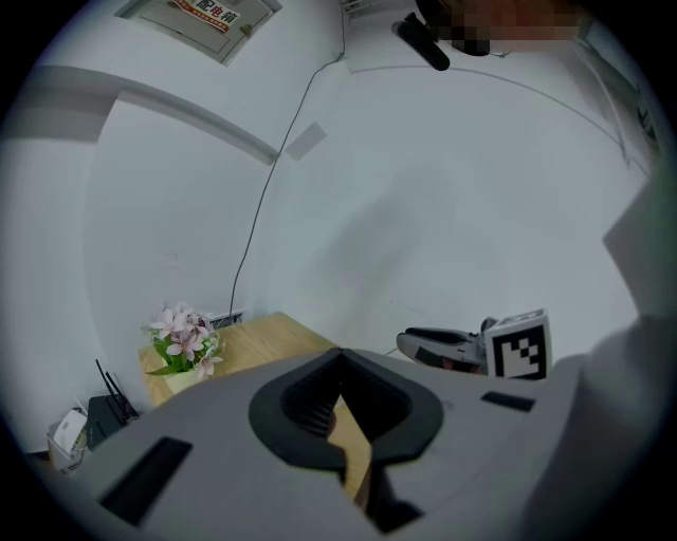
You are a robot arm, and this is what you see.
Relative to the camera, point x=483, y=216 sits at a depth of 39.9 centimeters.
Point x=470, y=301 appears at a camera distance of 43.2 centimeters.
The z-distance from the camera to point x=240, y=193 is 57.2 centimeters.
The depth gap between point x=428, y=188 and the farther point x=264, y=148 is 8.5 centimeters.
